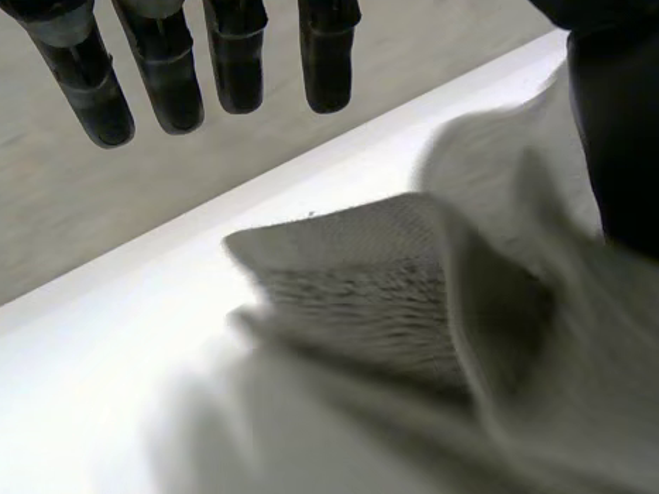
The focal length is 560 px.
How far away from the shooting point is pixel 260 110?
0.685m

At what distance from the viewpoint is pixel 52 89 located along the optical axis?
586 mm

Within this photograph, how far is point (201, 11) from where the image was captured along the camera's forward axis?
640 millimetres

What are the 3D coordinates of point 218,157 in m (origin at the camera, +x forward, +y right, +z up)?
(0.671, -0.132, 0.106)

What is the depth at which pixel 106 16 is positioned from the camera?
59.9cm

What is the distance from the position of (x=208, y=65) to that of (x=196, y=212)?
0.169 m

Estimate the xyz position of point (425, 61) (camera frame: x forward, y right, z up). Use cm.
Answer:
(77.7, 13.2, 25.5)

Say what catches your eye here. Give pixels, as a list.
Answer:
- towel (371, 295)

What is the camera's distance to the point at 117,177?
624mm

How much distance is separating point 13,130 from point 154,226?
168 mm

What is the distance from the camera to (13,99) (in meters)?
0.572

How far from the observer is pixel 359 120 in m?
0.743

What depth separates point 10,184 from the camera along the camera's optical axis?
580 mm
